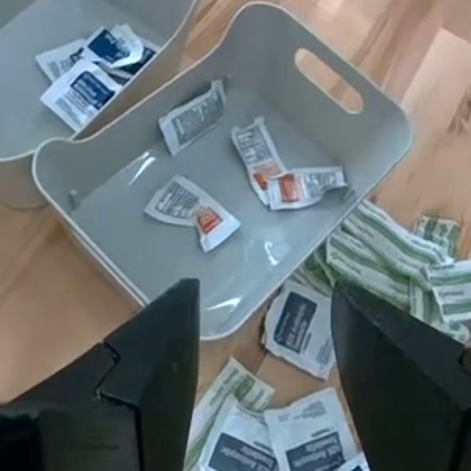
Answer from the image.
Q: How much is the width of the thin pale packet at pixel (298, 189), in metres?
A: The physical width of the thin pale packet at pixel (298, 189) comes out to 0.028 metres.
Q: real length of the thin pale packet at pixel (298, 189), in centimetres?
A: At full length, the thin pale packet at pixel (298, 189) measures close to 6.0 centimetres.
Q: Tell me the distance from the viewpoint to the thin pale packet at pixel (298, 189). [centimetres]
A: In camera coordinates, the thin pale packet at pixel (298, 189) has a depth of 35.9 centimetres.
